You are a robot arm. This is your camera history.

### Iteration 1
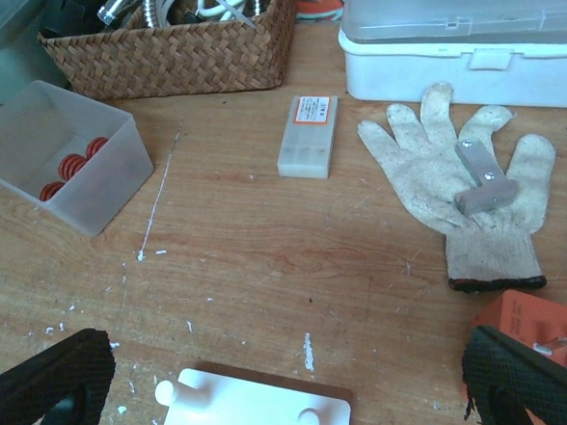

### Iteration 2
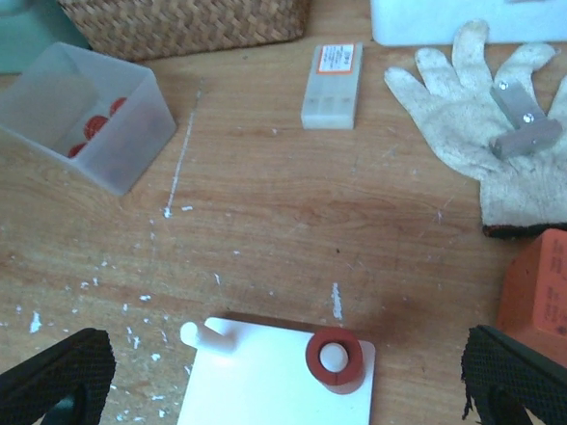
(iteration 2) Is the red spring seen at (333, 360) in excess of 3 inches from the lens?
yes
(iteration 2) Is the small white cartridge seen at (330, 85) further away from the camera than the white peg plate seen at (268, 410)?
yes
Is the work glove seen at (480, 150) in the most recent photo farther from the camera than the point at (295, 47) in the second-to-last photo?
no
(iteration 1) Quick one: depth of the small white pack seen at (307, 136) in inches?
14.4 inches
